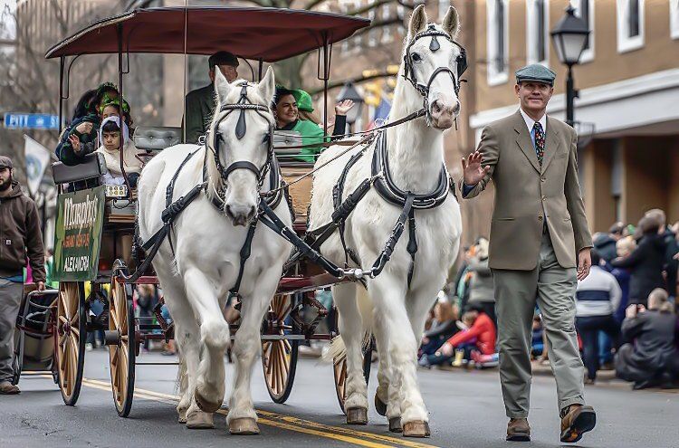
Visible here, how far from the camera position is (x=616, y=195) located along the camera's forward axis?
30.9m

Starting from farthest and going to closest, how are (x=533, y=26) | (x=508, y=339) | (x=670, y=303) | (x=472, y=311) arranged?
(x=533, y=26)
(x=472, y=311)
(x=670, y=303)
(x=508, y=339)

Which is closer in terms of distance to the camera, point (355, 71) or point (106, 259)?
point (106, 259)

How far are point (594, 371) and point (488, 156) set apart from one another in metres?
8.40

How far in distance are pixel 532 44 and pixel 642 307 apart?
1622 cm

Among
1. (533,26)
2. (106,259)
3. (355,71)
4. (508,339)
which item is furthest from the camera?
(355,71)

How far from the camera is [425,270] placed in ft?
33.5

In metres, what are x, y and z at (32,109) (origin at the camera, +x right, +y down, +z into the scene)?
(-7.16, -2.66, 35.19)

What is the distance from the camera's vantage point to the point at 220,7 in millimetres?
12211

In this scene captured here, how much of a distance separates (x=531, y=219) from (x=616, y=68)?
20.2 m

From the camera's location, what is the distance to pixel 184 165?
1114cm

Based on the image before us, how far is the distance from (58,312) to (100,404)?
1.24m

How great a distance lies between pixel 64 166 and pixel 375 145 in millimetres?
3872

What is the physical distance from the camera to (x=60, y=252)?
1403 centimetres

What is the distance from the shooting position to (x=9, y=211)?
49.5ft

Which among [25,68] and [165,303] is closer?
[165,303]

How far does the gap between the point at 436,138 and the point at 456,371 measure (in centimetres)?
1154

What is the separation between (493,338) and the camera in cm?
2127

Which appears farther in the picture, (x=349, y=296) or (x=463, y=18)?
(x=463, y=18)

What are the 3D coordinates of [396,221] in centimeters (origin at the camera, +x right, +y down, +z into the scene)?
(39, -2, 1018)

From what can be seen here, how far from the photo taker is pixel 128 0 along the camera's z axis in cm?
3247

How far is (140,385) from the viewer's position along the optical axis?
16250 mm

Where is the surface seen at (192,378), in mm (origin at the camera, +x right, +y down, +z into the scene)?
(-1058, 1114, 10867)
